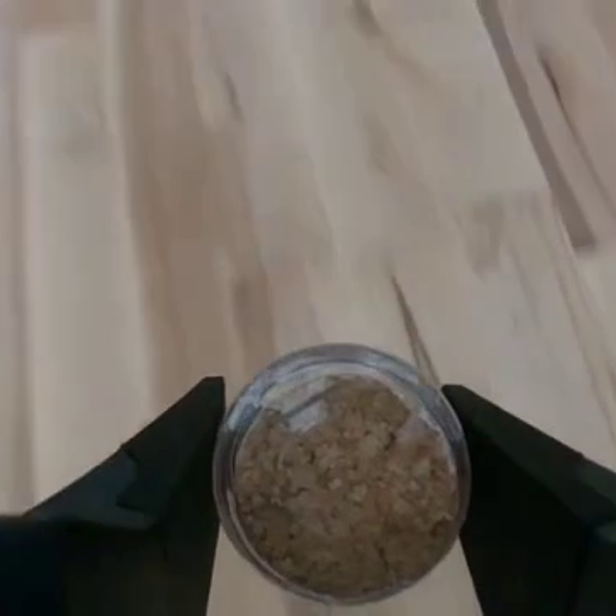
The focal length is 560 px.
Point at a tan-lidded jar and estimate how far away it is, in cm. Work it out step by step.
Position in the image: (293, 409)
Edge pixels: (251, 383), (434, 566)
Size in pixels = √((434 - 251)² + (566 - 383)²) = 259 px
True size ≈ 3.6 cm
Distance = focal length × true size / size in pixels = 560 × 3.6 / 259 = 7.8 cm
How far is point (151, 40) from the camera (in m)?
0.27
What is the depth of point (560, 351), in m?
0.20
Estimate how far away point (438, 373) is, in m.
0.21
